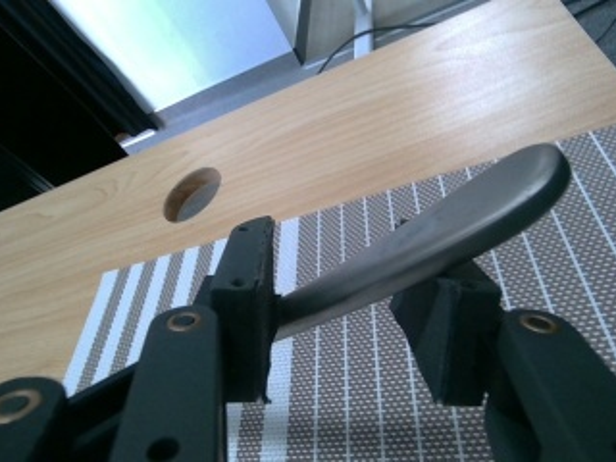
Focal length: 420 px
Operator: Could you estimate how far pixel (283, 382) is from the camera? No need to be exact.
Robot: About 18 cm.
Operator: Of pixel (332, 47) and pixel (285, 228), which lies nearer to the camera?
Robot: It's pixel (285, 228).
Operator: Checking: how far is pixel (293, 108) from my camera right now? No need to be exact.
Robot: It's 30 cm away.
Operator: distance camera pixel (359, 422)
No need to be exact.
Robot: I'd estimate 15 cm.
